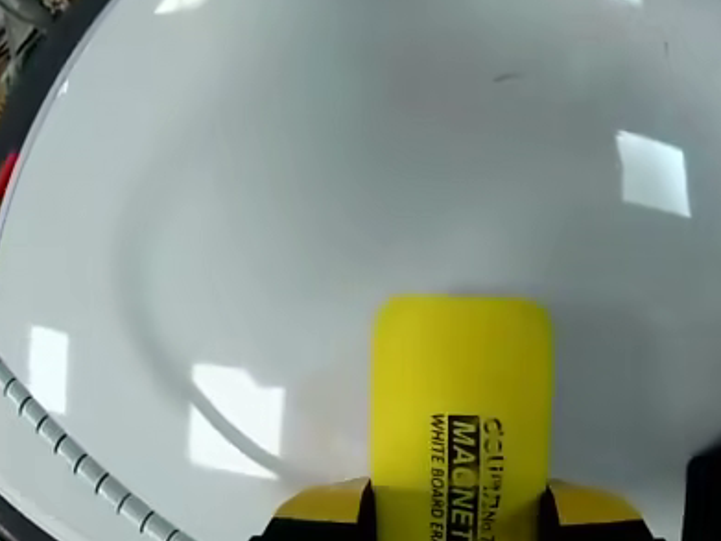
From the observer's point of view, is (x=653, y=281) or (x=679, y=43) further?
(x=679, y=43)

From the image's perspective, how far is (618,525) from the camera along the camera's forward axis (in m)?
0.06

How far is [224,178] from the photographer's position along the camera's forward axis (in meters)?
0.17

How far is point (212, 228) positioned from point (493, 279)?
119mm

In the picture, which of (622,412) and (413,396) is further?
(622,412)

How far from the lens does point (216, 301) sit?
0.503 ft

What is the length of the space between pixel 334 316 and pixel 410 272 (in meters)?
0.03

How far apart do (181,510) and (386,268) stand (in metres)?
0.14

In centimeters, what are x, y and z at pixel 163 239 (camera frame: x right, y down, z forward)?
(-9.3, -1.7, 16.5)

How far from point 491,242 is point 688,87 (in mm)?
176

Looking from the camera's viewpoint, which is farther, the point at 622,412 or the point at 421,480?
the point at 622,412

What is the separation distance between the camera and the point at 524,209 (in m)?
0.15

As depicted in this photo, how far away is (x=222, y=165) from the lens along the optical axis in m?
0.17

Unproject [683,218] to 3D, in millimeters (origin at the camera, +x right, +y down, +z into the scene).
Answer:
(149, -30, 136)

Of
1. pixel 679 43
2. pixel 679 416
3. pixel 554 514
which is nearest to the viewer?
pixel 554 514

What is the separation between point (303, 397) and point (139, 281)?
0.10 meters

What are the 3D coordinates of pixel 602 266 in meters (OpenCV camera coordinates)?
(0.097, -0.004, 0.136)

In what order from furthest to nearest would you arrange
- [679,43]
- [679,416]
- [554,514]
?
[679,43] → [679,416] → [554,514]

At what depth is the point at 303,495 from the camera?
8.4 centimetres

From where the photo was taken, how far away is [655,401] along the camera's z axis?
119 mm

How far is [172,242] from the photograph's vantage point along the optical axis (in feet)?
0.54

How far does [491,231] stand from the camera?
0.478 ft

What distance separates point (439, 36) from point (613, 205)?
12.3cm
